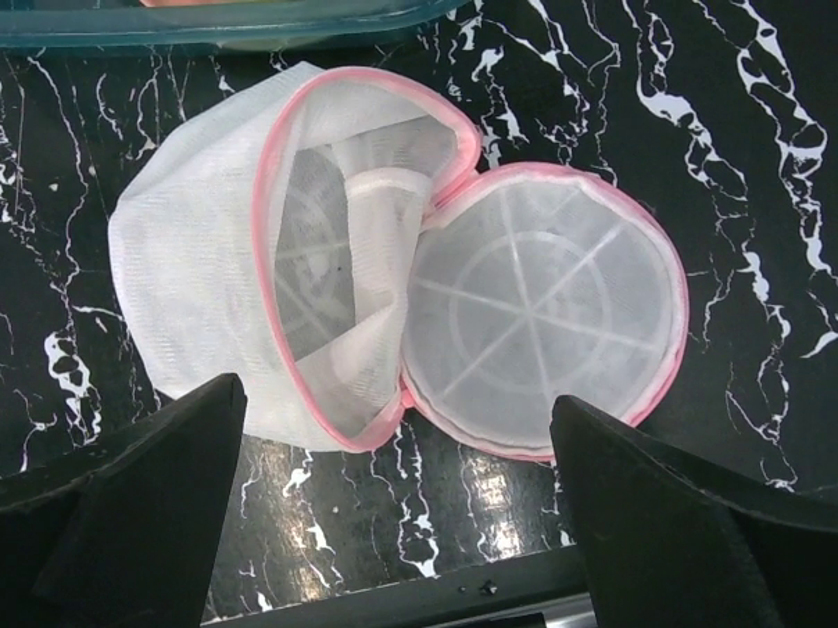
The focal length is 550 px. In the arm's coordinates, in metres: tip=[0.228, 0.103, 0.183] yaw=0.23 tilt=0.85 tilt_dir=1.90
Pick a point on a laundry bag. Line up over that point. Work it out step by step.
Laundry bag: pixel (315, 246)
Going straight down, the gripper lands at: (431, 362)
Offset right in the picture ≈ -0.067 m
Offset up in the picture ≈ 0.069 m
Picture right, in the arm's axes = (cos(yaw), sin(yaw)) = (cos(0.23), sin(0.23)) = (0.974, 0.228)
Picture up, in the arm's axes = (-sin(yaw), cos(yaw)) = (-0.228, 0.974)
Move = offset right * picture right + offset up * picture up = -0.067 * (0.974, 0.228) + 0.069 * (-0.228, 0.974) = (-0.081, 0.052) m
New position = tip + move = (0.228, 0.103) + (-0.081, 0.052) = (0.147, 0.155) m
Length of the move = sqrt((-0.081)^2 + 0.052^2) = 0.096 m
Lined up already (within 0.02 m)? 0.096 >= 0.02, so no
